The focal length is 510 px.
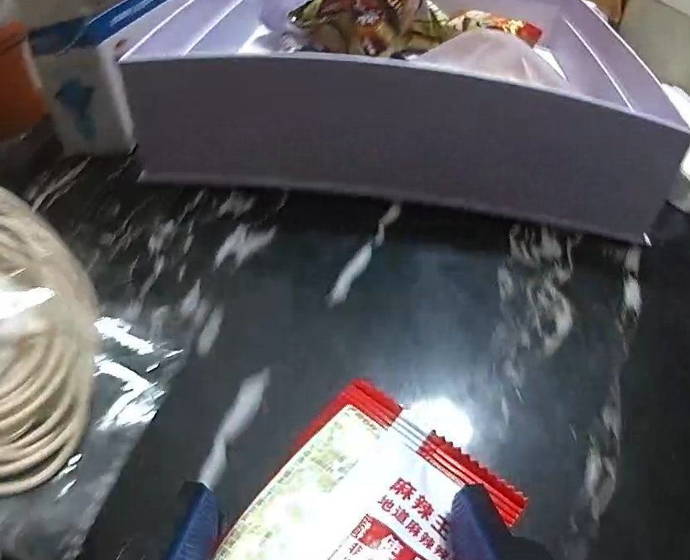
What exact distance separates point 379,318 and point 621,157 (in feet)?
0.366

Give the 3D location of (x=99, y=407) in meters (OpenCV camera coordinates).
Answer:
(-0.073, 0.036, 0.135)

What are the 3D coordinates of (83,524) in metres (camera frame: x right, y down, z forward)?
(-0.070, 0.063, 0.111)

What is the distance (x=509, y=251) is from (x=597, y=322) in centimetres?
4.2

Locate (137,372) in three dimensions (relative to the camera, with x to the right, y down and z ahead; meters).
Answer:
(-0.063, 0.027, 0.144)

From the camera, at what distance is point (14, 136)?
219 mm

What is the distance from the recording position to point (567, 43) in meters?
0.301

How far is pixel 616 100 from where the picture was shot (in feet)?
0.744

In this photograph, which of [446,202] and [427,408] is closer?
[427,408]

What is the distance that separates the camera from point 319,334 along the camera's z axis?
0.155 m

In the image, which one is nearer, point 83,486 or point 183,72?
point 83,486

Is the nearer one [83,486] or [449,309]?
[83,486]

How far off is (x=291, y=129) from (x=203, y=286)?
67 mm

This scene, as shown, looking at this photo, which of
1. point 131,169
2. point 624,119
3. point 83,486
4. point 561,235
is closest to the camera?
point 83,486

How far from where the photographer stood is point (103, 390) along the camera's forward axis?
0.455ft

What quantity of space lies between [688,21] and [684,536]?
0.318m

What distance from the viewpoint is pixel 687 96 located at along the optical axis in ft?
0.906

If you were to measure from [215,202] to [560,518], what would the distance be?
0.543 ft

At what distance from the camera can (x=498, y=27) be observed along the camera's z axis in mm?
267

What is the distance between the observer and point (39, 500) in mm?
114

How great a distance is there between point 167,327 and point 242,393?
36 millimetres

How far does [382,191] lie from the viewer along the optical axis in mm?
198

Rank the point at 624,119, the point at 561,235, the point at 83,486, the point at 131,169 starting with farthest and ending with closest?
the point at 131,169, the point at 561,235, the point at 624,119, the point at 83,486
